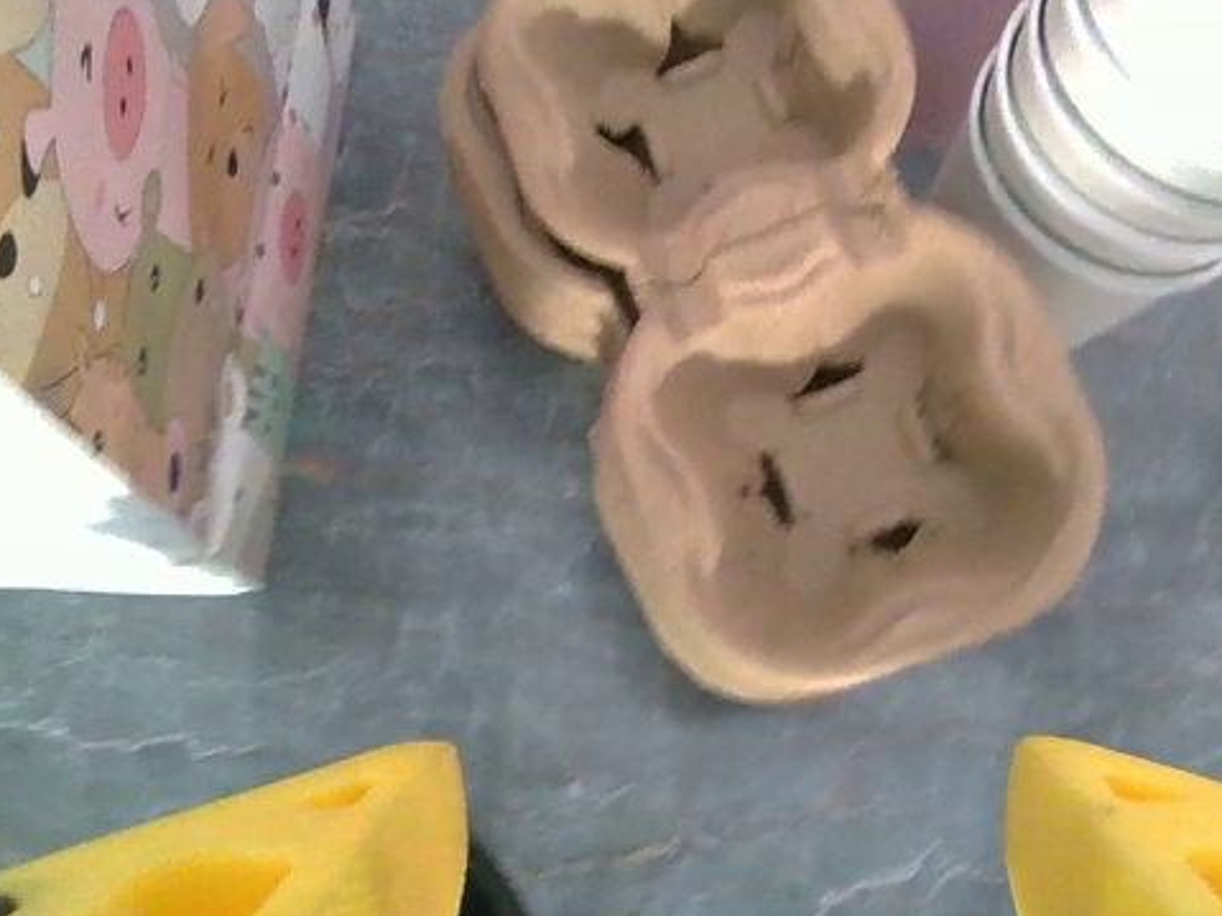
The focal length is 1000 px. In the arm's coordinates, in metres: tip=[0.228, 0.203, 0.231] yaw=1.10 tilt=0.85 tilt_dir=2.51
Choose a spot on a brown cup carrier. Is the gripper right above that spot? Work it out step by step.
Brown cup carrier: pixel (850, 455)
Spot straight below the gripper: (599, 798)
Offset right in the picture ~ 0.060 m
Offset up in the picture ~ 0.087 m
Picture right, in the arm's axes = (cos(yaw), sin(yaw)) = (cos(1.10), sin(1.10)) = (0.454, 0.891)
Picture up, in the arm's axes = (-sin(yaw), cos(yaw)) = (-0.891, 0.454)
Move = offset right * picture right + offset up * picture up = 0.060 * (0.454, 0.891) + 0.087 * (-0.891, 0.454) = (-0.050, 0.093) m
Target = tip + move = (0.228, 0.203) + (-0.050, 0.093) = (0.178, 0.296) m
Length of the move = sqrt((-0.050)**2 + 0.093**2) = 0.106 m
Lined up (within 0.02 m)? 0.106 >= 0.02, so no
